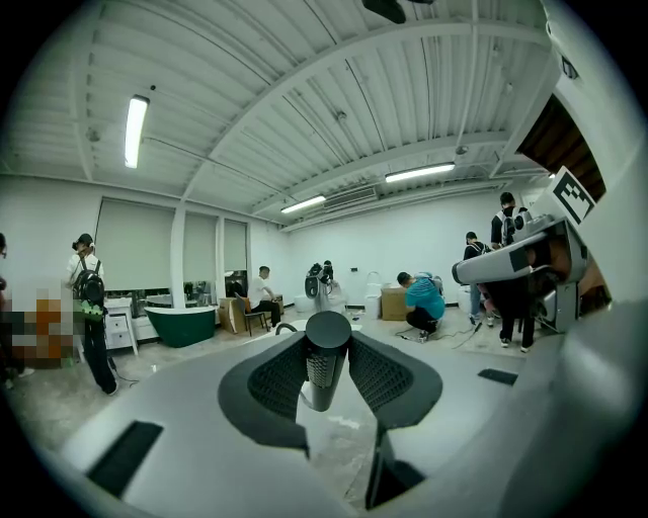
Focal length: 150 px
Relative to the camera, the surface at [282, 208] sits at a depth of 323.1 cm.
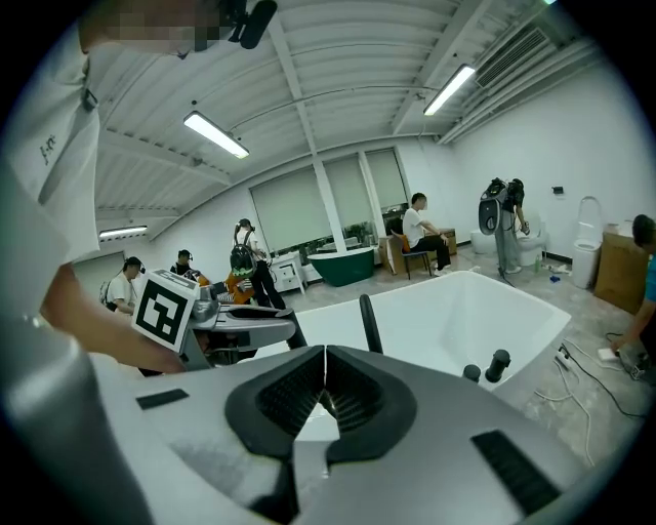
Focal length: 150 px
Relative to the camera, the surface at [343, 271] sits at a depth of 264.9 cm.
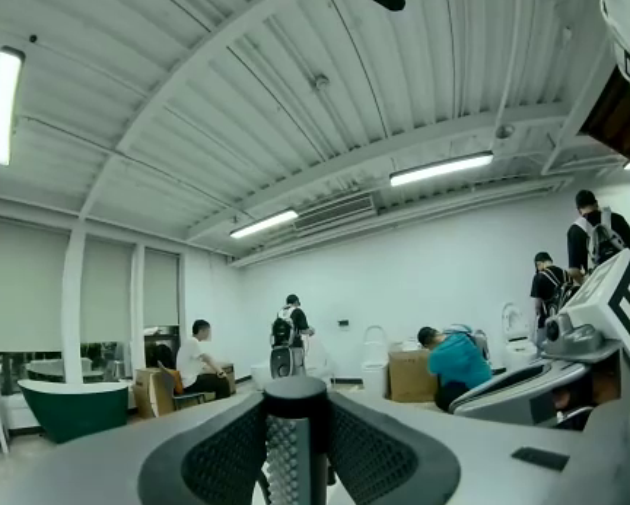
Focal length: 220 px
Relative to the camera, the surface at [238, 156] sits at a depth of 212.4 cm.
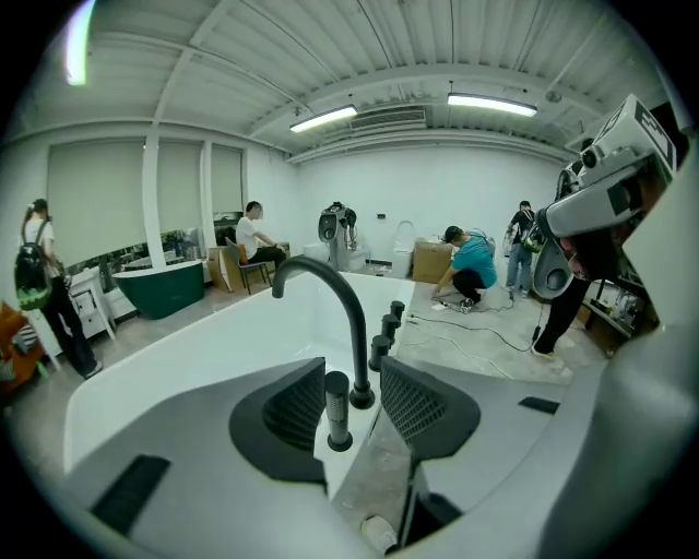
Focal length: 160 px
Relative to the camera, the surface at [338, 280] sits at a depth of 22.8 cm.
